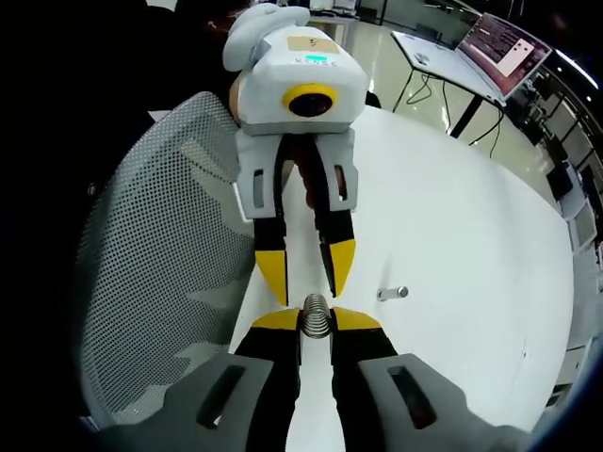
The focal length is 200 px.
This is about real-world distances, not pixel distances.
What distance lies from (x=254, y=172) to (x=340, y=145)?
2.55 inches

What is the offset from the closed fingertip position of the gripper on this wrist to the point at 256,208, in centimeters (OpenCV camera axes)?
(-3.9, -7.2, 0.5)

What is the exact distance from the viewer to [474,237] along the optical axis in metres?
0.254

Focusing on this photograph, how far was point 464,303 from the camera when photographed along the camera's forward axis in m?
0.212

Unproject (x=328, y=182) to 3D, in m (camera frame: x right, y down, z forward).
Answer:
(0.014, -0.029, 0.139)

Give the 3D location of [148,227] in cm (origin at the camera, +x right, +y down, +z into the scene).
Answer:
(-14.4, 0.3, 13.7)

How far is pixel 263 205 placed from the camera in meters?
0.131

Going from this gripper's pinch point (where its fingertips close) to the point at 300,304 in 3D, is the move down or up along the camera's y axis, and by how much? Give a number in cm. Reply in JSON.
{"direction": "down", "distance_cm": 3.3}

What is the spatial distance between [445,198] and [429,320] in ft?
0.664

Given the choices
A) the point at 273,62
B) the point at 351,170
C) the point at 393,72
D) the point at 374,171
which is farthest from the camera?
the point at 393,72

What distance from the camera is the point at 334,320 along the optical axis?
9.4cm

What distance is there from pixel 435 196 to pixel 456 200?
0.050 metres

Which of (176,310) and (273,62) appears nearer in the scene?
(273,62)

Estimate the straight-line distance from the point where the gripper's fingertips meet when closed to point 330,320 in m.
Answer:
0.026

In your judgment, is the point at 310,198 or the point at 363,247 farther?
the point at 363,247

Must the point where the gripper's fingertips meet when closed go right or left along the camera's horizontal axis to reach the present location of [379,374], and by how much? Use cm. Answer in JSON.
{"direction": "right", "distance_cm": 1.7}

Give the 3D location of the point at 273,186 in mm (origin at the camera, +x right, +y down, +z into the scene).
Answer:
(-23, -25, 132)

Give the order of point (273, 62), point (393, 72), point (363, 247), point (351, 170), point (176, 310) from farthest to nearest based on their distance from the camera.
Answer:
point (393, 72)
point (363, 247)
point (176, 310)
point (351, 170)
point (273, 62)

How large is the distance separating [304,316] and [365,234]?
17.2 cm

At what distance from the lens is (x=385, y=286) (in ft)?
0.748

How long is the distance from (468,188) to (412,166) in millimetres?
136

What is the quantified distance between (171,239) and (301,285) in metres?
0.154

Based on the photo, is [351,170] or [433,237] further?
[433,237]

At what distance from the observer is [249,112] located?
0.094m

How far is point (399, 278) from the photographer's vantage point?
23.2 cm

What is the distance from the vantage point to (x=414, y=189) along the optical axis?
0.287 meters

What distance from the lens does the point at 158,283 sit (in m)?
0.149
